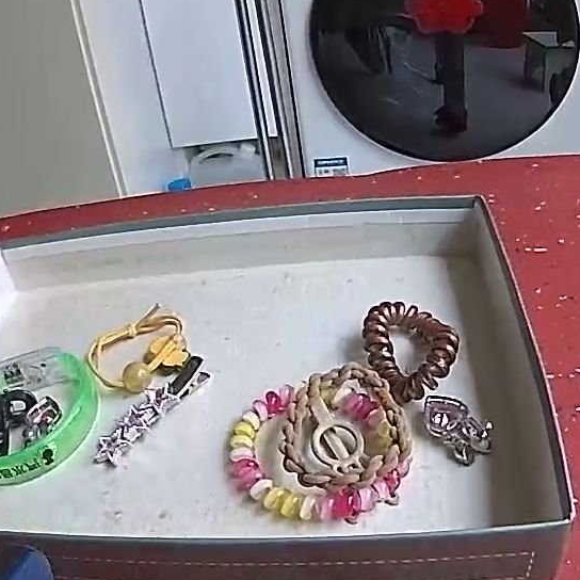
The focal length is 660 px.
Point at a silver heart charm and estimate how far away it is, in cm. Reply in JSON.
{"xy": [455, 432], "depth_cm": 24.6}
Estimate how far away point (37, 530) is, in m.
0.237
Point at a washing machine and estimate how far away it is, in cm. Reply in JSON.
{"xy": [429, 11], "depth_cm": 103.5}
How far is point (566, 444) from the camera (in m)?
0.246
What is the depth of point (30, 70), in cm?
86.5
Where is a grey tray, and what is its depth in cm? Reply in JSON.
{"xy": [186, 565], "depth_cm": 19.7}
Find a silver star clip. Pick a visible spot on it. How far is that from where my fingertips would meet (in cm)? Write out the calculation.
Where the fingertips would meet: pixel (331, 545), depth: about 12.9 cm
Silver star clip: pixel (143, 427), depth: about 27.0 cm
Ahead = object depth - fingertip depth = 27.0 - 12.9 = 14.1 cm
Right of the fingertips: about -7.8 cm
Down from the fingertips: about -1.0 cm
Straight-line distance = sqrt(ahead^2 + right^2 + down^2) = sqrt(14.1^2 + (-7.8)^2 + (-1.0)^2) = 16.1 cm
